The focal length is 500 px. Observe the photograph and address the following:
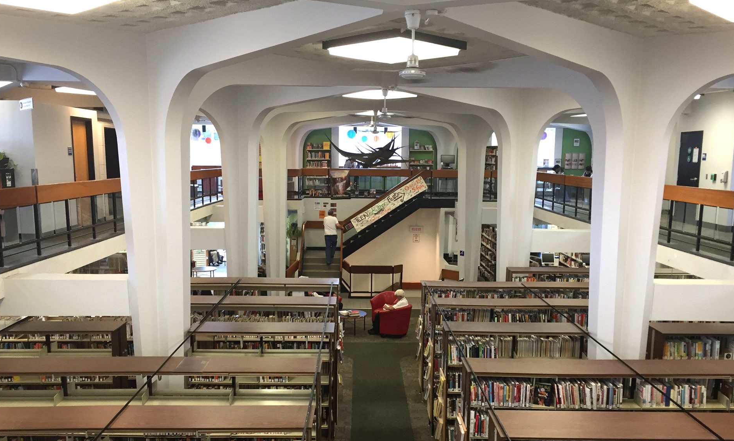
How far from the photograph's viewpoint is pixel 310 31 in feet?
13.2

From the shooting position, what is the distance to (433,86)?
7402 millimetres

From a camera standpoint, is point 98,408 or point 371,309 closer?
point 98,408

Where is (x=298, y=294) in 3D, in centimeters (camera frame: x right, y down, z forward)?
(-133, 144, 966)

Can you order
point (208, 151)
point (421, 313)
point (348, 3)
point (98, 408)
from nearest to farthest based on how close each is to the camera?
point (348, 3) → point (98, 408) → point (421, 313) → point (208, 151)

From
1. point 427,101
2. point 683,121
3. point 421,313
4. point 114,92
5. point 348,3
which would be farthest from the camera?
point 683,121

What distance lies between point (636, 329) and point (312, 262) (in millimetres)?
11030

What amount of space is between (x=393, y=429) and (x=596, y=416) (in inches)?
135

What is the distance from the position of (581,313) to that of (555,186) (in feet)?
22.4

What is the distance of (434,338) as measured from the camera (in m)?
6.46

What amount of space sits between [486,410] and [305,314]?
124 inches

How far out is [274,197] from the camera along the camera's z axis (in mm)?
12055

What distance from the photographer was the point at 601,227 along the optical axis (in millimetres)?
5474

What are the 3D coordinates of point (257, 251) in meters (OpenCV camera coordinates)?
(-2.19, 0.62, 9.92)

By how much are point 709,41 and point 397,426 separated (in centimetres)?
572

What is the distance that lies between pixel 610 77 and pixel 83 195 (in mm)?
7387

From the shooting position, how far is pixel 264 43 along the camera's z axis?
435cm

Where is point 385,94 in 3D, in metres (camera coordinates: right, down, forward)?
(0.30, -2.04, 8.05)

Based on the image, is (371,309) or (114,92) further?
(371,309)

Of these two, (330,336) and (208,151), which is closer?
(330,336)

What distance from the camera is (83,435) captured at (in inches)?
176

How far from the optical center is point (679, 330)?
538 centimetres

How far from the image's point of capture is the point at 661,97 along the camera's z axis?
4.96 m
